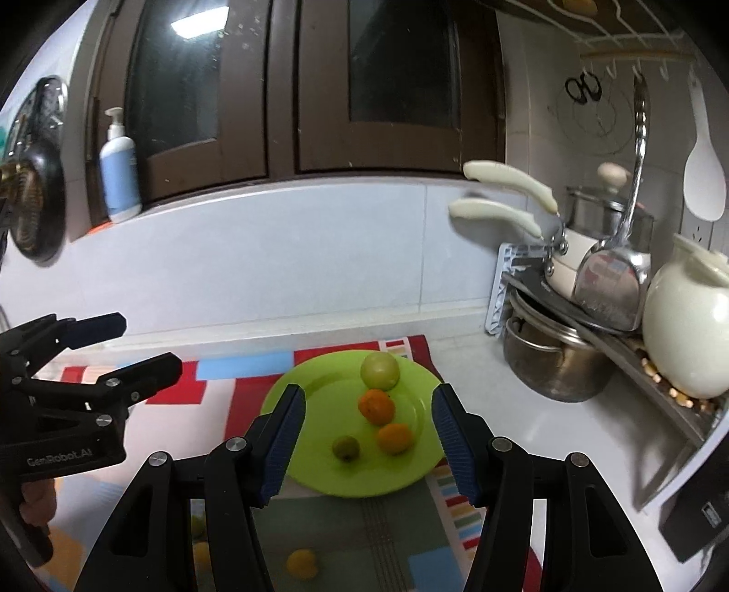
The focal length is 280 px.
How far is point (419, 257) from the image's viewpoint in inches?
15.95

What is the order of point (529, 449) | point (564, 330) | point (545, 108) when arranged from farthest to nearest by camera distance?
1. point (545, 108)
2. point (564, 330)
3. point (529, 449)

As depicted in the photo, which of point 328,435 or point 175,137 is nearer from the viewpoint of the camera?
point 328,435

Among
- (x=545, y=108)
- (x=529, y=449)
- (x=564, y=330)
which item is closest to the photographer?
(x=529, y=449)

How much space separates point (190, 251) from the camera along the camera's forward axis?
1.099 feet

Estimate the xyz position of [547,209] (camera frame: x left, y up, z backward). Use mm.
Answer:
(-232, 114, -295)

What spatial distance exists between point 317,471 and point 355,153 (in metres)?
0.413

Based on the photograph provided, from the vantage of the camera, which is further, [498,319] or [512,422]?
[498,319]

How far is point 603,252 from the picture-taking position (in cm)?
22.2

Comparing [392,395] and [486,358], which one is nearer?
[392,395]

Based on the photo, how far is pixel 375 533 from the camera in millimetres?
180

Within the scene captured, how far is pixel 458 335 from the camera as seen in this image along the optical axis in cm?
45.9

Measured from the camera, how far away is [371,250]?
1.273ft

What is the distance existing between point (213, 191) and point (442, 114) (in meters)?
0.379

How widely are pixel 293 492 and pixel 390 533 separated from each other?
0.332 ft

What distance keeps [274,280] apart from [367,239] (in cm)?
14.0

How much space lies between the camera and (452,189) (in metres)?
0.369

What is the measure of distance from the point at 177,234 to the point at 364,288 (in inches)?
11.14

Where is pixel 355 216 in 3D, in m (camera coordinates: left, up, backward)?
(0.012, 0.105, -0.363)

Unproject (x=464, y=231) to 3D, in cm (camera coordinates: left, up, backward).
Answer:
(-15.0, 9.8, -40.0)

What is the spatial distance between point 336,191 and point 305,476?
328 mm

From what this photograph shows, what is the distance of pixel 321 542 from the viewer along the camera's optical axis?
0.559 feet

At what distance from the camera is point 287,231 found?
0.354m
